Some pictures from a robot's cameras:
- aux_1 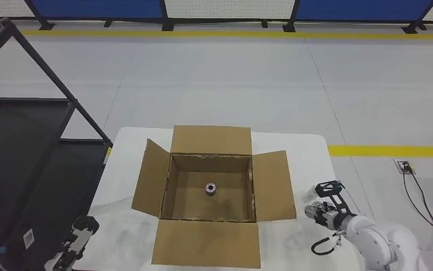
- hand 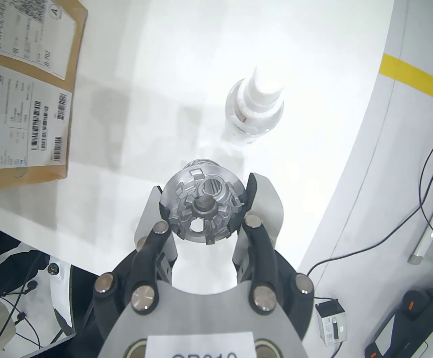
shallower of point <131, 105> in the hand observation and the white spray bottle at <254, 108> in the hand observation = white spray bottle at <254, 108> in the hand observation
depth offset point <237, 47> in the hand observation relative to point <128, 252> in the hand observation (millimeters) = -76
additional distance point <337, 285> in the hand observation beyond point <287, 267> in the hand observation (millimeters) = 746
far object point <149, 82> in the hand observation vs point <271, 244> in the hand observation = point <149, 82> in the hand observation
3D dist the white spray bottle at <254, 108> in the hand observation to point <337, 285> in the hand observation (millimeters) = 1133
